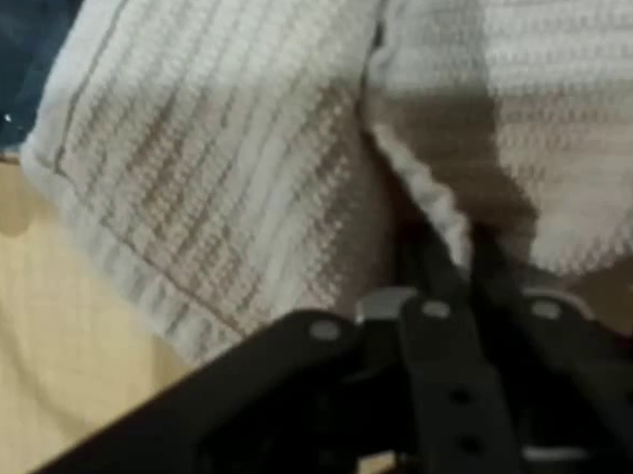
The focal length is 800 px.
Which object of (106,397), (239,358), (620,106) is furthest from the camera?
(106,397)

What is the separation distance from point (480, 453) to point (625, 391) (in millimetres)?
24

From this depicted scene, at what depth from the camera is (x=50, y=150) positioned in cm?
18.1

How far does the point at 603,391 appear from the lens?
0.334 feet

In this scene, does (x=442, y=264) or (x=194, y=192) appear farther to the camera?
(x=194, y=192)

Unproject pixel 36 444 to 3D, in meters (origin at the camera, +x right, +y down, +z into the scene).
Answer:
(-0.091, 0.067, 0.260)

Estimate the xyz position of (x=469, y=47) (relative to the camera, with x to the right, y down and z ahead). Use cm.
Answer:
(3.0, -3.7, 15.4)

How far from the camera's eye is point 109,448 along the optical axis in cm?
9.6

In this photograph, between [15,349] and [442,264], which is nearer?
[442,264]

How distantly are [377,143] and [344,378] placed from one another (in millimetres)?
62

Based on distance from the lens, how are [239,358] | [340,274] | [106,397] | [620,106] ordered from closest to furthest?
[239,358]
[620,106]
[340,274]
[106,397]

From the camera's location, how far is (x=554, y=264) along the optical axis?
15.6 cm

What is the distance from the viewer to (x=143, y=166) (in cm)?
17.5

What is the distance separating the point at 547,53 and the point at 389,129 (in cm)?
3.5

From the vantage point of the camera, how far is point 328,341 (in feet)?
0.392

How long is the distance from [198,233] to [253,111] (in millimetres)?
31

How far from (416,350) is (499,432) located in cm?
2.5

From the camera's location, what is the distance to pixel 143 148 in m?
0.174

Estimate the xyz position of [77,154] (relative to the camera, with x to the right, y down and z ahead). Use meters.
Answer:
(-0.054, -0.019, 0.178)

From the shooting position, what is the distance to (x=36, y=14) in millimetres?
198

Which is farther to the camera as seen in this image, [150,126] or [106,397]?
[106,397]

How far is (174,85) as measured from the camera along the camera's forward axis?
170mm
